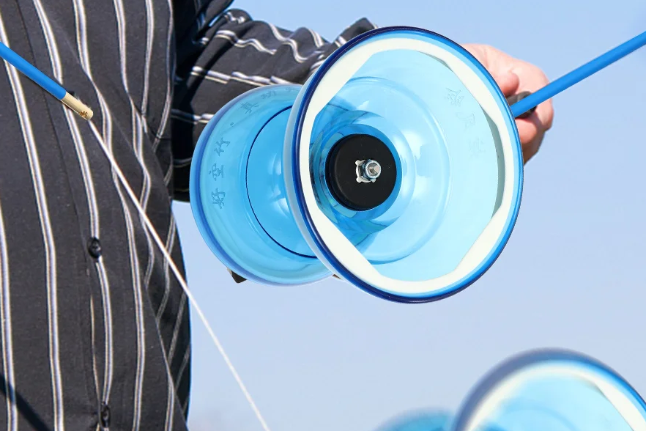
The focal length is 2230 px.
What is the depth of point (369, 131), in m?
1.09
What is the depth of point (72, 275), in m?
1.15
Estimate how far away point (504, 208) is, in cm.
106.2
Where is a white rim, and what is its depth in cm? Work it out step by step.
Position in the image: (335, 233)
Edges: (393, 36), (407, 292)
Size in pixels = sqrt((407 - 393)^2 + (292 - 36)^2) = 256 px
Actual size: about 12.1 cm
Distance from the camera = focal length * actual size / size in pixels = 2230 * 12.1 / 256 = 105.4 cm
